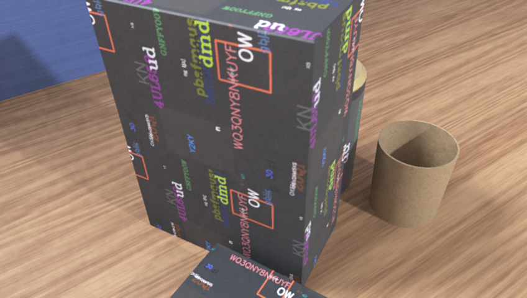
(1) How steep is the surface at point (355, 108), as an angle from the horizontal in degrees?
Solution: Around 90°
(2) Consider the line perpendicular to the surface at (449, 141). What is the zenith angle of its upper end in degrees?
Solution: Around 89°
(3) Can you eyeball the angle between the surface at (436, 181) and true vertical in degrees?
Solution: Around 2°
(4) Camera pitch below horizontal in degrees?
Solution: Around 39°
